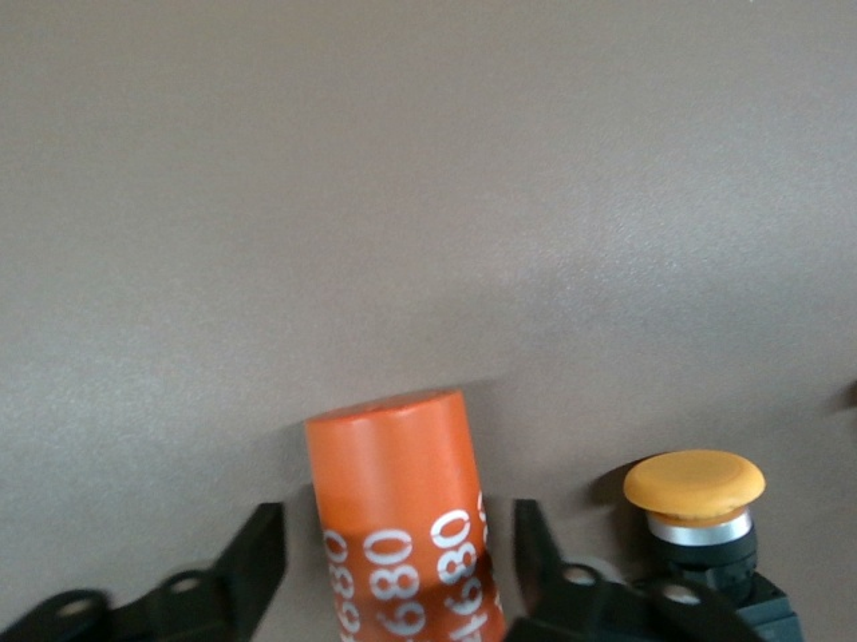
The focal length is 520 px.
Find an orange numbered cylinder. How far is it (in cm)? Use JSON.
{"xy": [394, 464], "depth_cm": 13.1}
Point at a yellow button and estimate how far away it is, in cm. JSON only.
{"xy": [686, 484], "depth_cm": 15.4}
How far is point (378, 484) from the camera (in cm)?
13.0
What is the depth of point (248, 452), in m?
0.17
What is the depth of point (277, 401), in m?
0.17
